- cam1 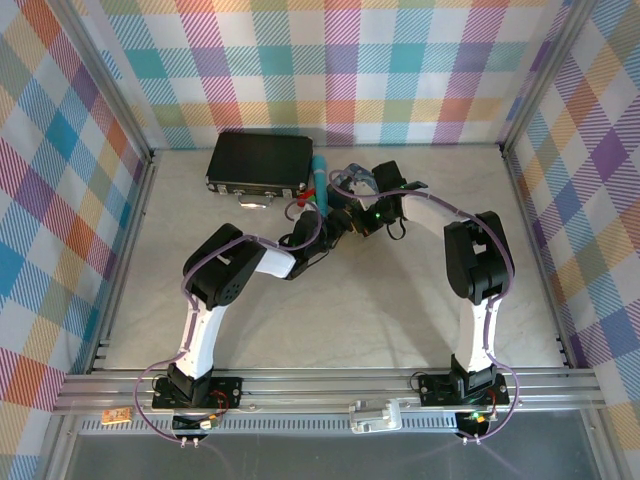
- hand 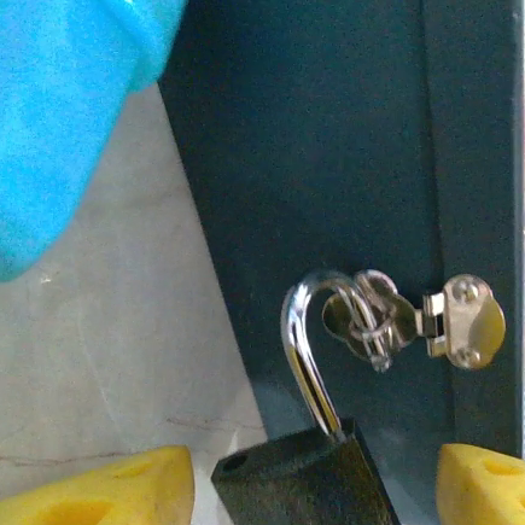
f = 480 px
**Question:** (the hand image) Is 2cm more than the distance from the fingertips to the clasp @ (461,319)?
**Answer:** No

